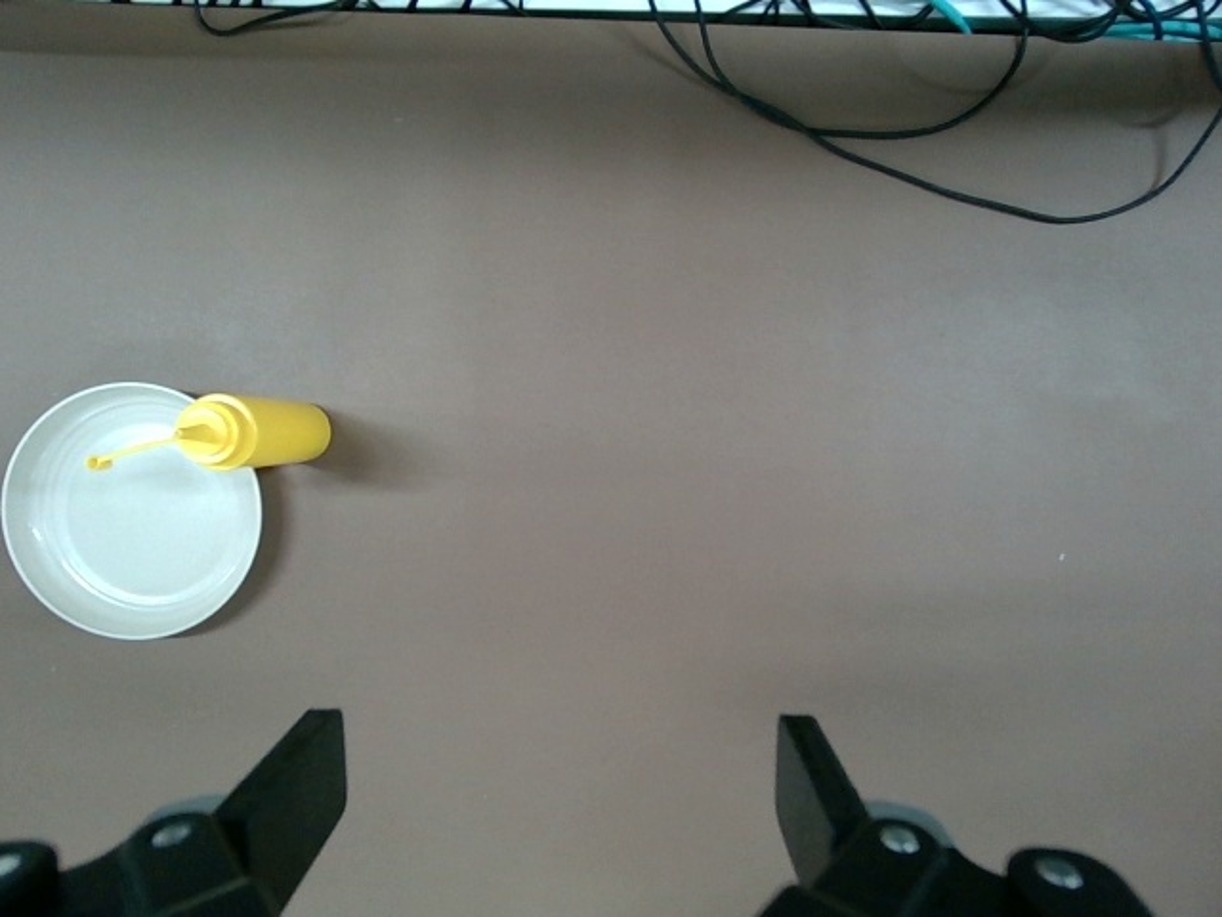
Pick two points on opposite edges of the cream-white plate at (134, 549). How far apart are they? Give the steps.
True size ~ 19.8 cm
Edges: (43, 417), (212, 612)
Size in the image = sqrt((212 - 43)**2 + (612 - 417)**2) = 258 px
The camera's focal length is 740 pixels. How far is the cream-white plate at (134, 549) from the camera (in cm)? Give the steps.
Depth = focal length * true size / size in the image = 740 * 19.8 / 258 = 56.8 cm
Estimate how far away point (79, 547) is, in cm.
58.2
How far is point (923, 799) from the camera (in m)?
0.607
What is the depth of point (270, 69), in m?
0.580
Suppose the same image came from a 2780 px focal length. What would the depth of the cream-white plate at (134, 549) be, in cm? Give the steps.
Depth = focal length * true size / size in the image = 2780 * 19.8 / 258 = 213.3 cm
